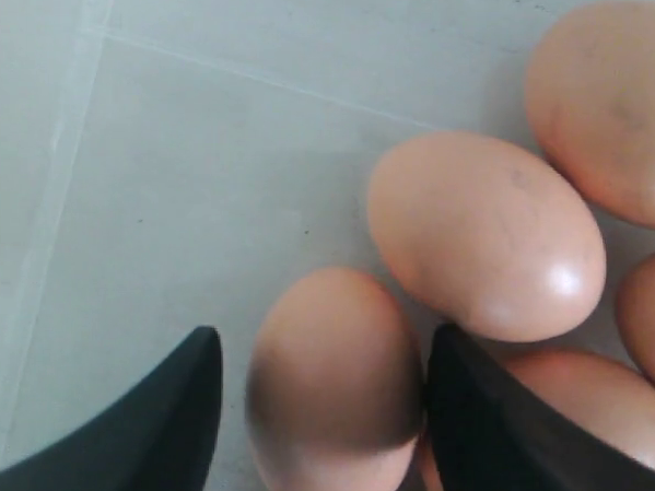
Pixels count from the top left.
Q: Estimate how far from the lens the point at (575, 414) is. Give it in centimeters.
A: approximately 11.5 cm
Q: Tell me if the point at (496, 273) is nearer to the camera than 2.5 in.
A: no
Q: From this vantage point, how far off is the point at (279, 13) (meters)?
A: approximately 0.148 m
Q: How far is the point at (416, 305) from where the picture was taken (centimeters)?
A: approximately 14.2 cm
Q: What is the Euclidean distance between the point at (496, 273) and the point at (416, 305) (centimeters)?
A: approximately 3.7 cm
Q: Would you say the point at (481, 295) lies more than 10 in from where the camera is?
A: no
